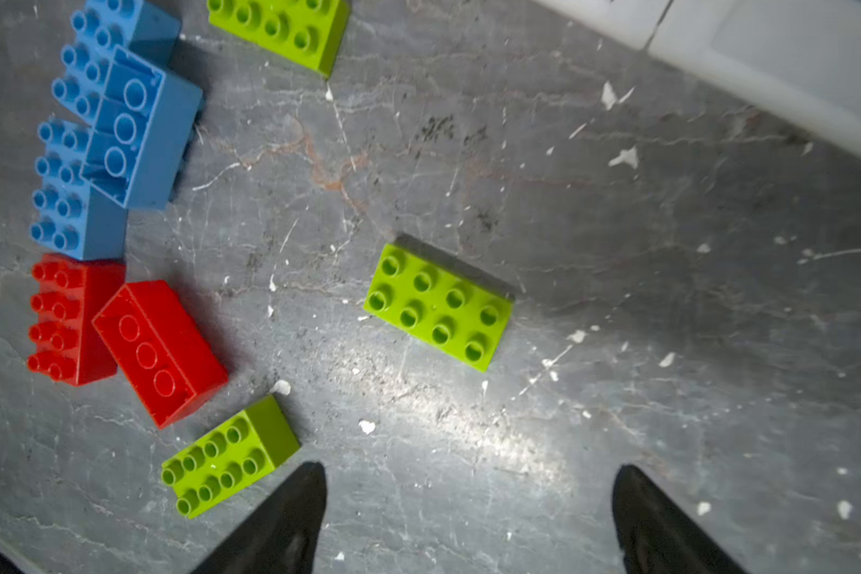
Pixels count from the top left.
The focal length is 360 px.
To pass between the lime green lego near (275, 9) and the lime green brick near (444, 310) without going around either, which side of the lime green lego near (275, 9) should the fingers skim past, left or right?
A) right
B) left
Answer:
A) right
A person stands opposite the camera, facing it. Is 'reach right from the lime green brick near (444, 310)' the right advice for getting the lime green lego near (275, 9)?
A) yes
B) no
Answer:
A) yes
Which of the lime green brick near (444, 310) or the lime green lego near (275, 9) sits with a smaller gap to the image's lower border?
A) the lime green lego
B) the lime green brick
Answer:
B) the lime green brick
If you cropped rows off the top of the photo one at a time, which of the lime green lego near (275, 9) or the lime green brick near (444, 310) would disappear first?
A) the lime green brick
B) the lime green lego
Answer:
B) the lime green lego
